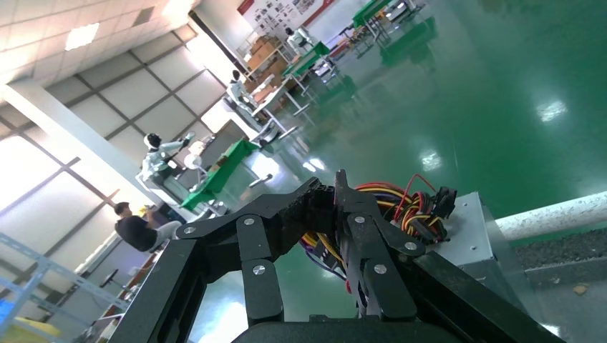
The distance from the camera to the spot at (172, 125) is 6.34 m.
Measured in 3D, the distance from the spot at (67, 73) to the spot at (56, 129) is 1.28 m.
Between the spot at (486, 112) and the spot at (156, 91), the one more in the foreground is the spot at (486, 112).
